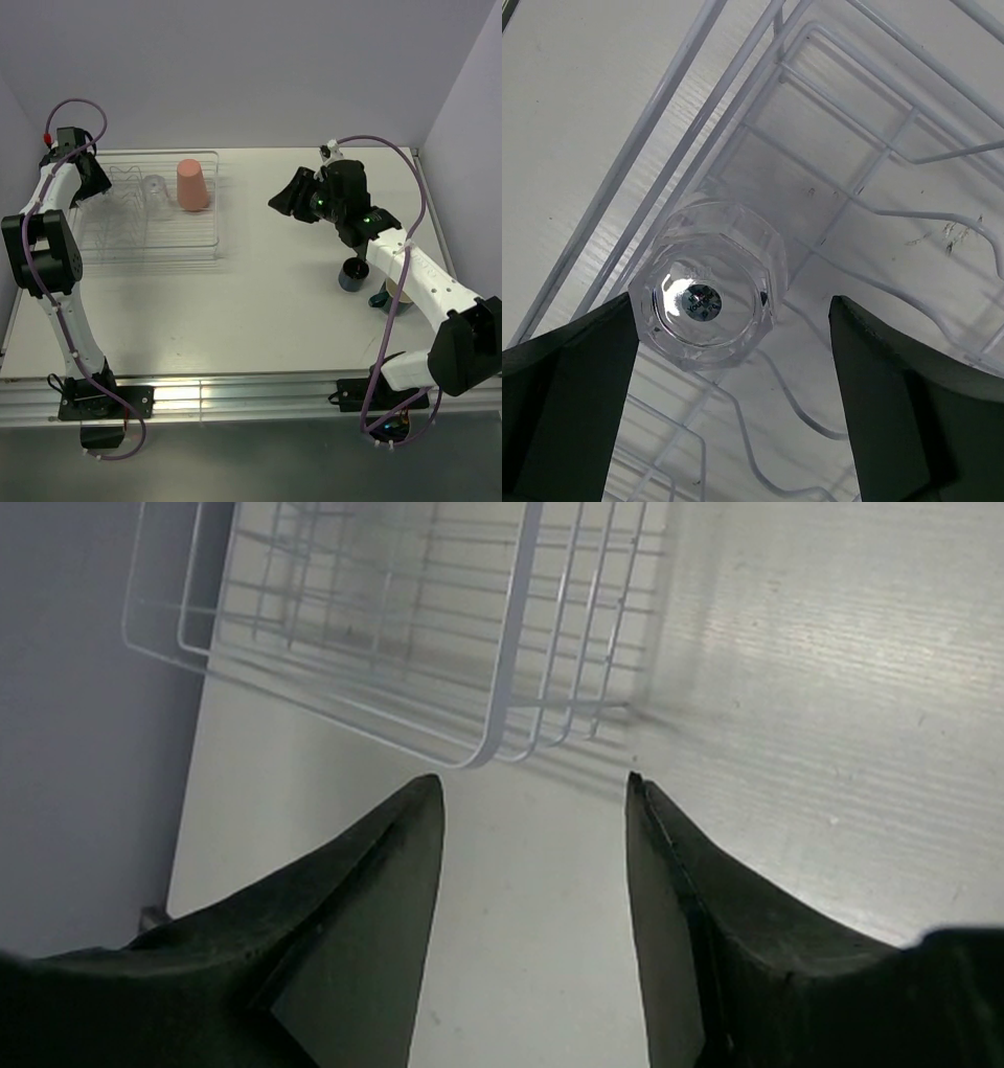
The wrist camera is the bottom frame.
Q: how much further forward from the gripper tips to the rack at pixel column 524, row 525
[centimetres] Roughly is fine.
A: Estimated 18 centimetres.
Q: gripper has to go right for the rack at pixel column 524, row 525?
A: No.
